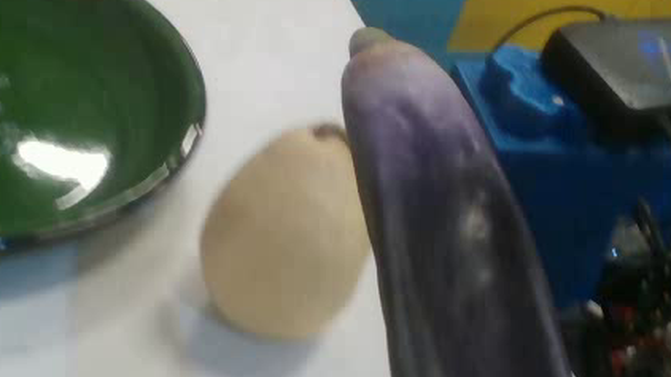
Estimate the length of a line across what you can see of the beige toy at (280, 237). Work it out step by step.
Real size: about 8.0 cm
Endpoints: (261, 146), (303, 340)
Size in the image = sqrt((303 - 261)^2 + (340 - 146)^2) = 198 px
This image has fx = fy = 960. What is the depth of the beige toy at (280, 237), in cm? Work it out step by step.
Distance from the camera = focal length * real size / size in the image = 960 * 8.0 / 198 = 38.8 cm
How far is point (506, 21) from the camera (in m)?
1.370
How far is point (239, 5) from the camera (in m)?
0.569
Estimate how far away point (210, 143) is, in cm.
47.9
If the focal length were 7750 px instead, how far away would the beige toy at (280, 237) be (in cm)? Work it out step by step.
Distance from the camera = focal length * real size / size in the image = 7750 * 8.0 / 198 = 313.1 cm
